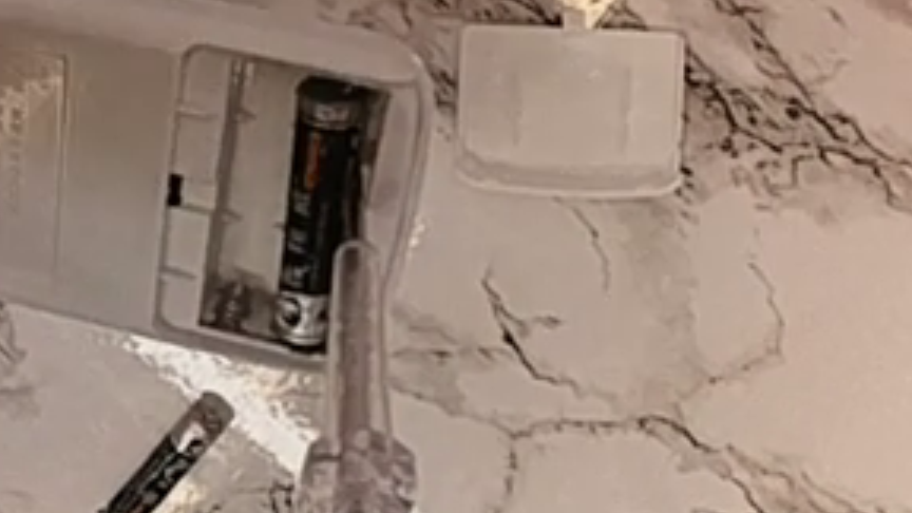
Could you tell me whether the small white squarish battery cover located at (565,112) would fit into a gap 100 millimeters wide? Return a boolean. true
Find the distance between the small white squarish battery cover located at (565,112) and the camera. Tell me briefly. Around 231 millimeters.
